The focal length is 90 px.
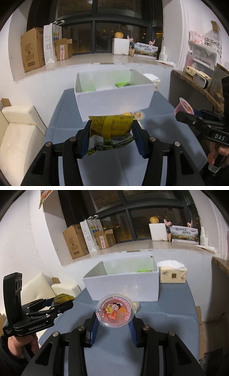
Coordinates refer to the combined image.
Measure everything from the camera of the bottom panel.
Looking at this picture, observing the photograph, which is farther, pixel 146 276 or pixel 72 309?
pixel 72 309

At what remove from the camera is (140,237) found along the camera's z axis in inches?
35.05

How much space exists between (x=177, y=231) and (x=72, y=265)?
1.044 m

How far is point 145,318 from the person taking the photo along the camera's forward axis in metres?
0.252

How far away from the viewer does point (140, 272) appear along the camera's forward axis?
0.825ft

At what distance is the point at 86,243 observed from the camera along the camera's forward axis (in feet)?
2.841

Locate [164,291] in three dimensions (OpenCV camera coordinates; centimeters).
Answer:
(21.5, 1.0, 32.2)

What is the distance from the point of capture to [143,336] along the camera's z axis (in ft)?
0.224

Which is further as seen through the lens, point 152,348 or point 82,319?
point 82,319

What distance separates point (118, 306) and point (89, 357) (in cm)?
20.1

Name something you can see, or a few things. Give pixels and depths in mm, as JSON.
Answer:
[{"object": "pink jelly cup", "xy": [115, 311], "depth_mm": 106}]

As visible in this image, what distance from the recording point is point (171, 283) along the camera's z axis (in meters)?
0.347

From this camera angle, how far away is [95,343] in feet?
0.737

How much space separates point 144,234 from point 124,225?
0.257 meters

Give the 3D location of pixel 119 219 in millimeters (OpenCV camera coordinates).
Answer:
(83, -851, 825)

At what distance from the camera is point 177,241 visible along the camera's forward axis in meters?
0.529

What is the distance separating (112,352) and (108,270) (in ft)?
1.412

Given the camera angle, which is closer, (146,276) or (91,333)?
(91,333)
